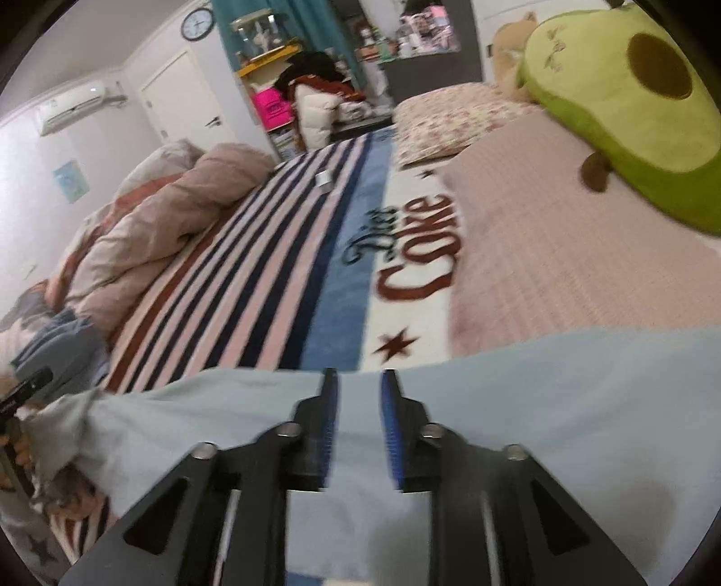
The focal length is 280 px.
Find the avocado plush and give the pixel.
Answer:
[631,104]

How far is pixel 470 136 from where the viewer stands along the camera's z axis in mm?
460

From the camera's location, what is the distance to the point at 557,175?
0.206 metres

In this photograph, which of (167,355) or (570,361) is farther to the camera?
(167,355)

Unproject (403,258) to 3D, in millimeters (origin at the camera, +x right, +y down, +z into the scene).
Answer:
(61, -60, 337)

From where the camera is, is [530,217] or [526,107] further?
[526,107]

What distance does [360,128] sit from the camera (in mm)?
1429

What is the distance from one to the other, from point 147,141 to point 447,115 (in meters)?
3.476

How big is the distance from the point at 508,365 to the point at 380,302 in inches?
6.80

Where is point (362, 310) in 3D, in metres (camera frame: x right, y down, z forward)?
(0.009, 0.004, 0.306)

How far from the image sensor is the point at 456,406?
6.30 inches

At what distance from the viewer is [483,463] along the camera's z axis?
0.065 metres

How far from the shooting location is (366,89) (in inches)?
77.38

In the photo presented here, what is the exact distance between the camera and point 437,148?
492 millimetres

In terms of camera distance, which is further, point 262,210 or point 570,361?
point 262,210

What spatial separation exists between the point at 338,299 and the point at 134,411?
0.350 metres

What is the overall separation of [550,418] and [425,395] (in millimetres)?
92

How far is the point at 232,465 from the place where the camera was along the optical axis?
0.224ft
